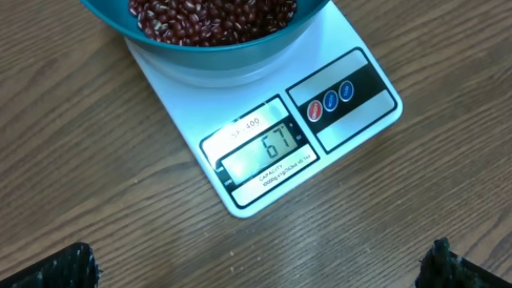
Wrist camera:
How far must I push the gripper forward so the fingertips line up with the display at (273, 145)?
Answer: 14.5 cm
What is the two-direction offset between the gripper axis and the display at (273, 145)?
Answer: 0.7 cm to the right / 3.6 cm down
